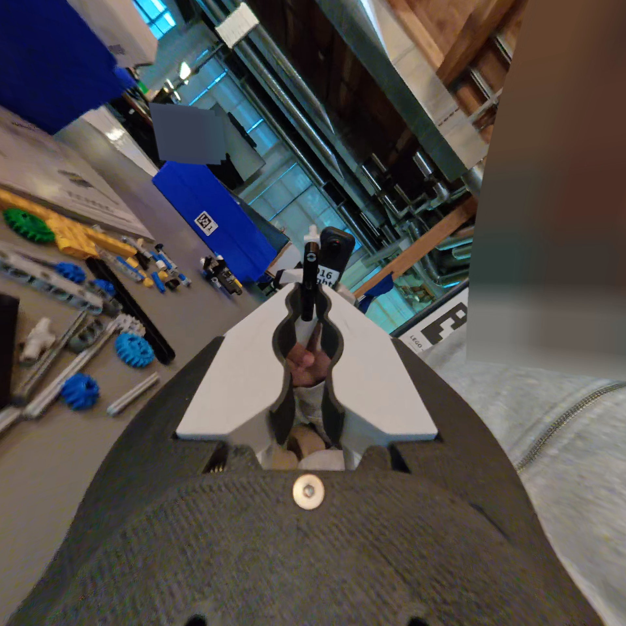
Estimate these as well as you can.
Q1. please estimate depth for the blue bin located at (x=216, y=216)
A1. 52.4 cm

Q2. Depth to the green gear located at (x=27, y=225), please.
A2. 14.4 cm

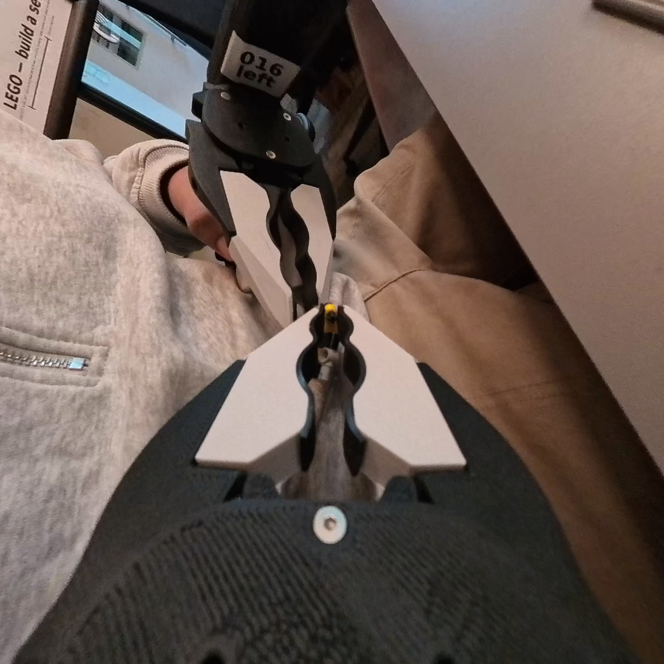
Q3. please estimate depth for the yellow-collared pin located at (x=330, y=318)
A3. 14.1 cm

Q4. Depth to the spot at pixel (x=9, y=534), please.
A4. 9.3 cm

